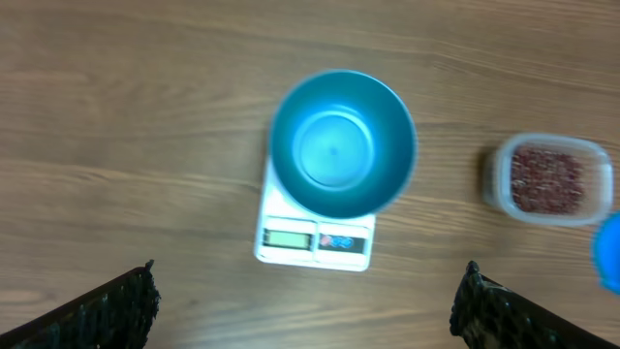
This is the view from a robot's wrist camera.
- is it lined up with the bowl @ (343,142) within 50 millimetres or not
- no
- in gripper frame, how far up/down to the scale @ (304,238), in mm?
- 189 millimetres down
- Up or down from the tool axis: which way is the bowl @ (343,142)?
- down
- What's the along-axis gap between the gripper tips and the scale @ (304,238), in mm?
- roughly 270 millimetres
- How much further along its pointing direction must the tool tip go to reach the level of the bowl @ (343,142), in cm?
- roughly 32.3 centimetres
